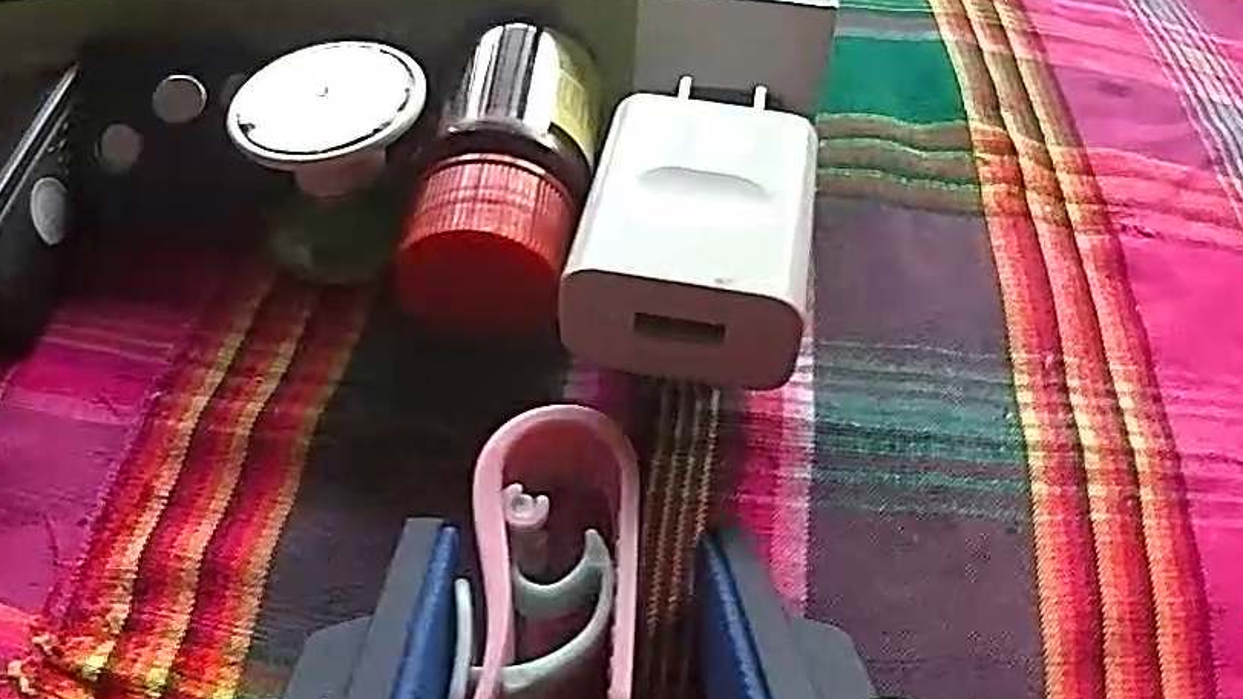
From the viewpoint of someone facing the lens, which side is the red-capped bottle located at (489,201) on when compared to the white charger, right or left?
right

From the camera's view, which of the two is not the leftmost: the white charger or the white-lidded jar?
the white charger

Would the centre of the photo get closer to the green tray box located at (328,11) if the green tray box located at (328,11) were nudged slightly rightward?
yes

